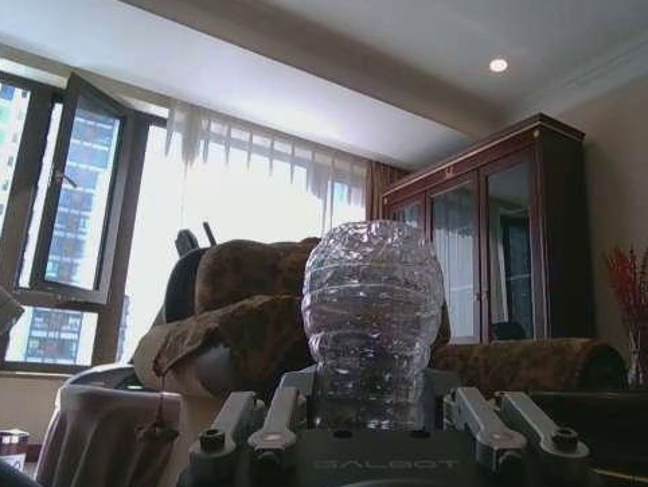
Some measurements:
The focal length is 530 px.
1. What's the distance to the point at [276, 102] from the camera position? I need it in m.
approx. 3.55 meters
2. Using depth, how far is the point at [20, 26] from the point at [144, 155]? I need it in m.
approx. 1.02 meters
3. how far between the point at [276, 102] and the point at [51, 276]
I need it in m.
approx. 1.78 meters
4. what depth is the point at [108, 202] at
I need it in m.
approx. 3.48 meters
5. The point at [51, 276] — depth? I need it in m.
approx. 3.23 meters
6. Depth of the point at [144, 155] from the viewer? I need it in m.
approx. 3.69 meters
